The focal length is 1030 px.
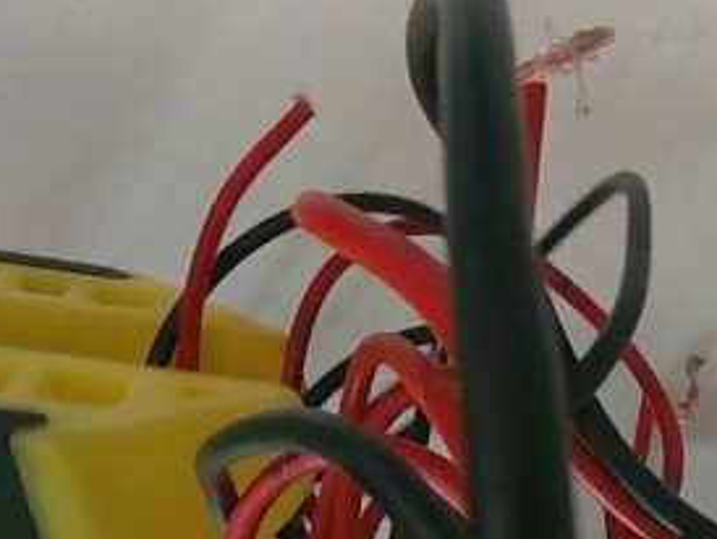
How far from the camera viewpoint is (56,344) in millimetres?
160

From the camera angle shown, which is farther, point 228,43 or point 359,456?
point 228,43

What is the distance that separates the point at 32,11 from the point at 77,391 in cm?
29.6

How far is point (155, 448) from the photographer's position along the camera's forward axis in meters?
0.123

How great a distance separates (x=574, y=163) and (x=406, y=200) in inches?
1.79

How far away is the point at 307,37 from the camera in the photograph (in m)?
0.295

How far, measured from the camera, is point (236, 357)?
16.3 centimetres

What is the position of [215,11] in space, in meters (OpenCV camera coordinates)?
(-0.043, -0.079, 0.325)

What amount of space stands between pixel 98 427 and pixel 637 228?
0.129 m

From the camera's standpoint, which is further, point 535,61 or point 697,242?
point 535,61

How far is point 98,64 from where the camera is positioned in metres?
0.359

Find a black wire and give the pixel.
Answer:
(493, 375)

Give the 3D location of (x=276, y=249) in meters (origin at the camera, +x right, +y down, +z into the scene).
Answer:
(-0.021, -0.005, 0.282)

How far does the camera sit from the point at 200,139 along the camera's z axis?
31.5cm

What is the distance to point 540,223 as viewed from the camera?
230mm

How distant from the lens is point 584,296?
215mm

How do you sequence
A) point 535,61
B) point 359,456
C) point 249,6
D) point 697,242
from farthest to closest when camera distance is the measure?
point 249,6 > point 535,61 > point 697,242 > point 359,456
